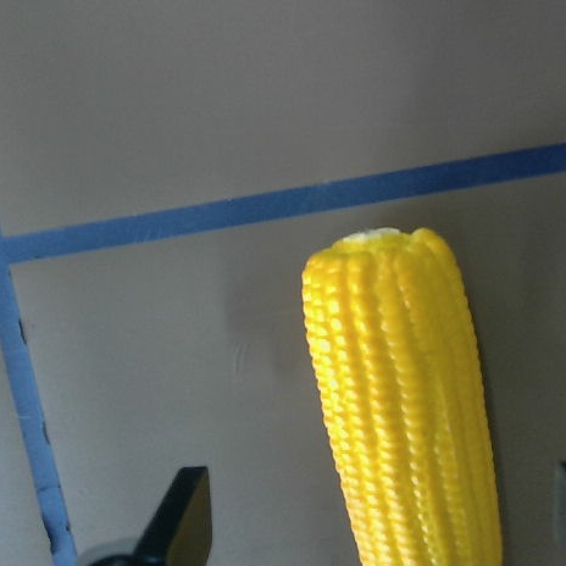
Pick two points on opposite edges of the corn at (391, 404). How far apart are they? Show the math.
Actual size ≈ 5.2 cm
Edges: (323, 414), (482, 391)
Size in pixels = √((482 - 323)² + (414 - 391)²) = 161 px
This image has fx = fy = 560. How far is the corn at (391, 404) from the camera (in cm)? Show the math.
Depth = focal length · actual size / size in pixels = 560 · 5.2 / 161 = 18.1 cm
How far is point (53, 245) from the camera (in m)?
0.209
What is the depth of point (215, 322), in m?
0.211
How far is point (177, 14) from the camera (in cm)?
19.6
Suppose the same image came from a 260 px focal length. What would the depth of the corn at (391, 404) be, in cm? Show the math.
Depth = focal length · actual size / size in pixels = 260 · 5.2 / 161 = 8.4 cm
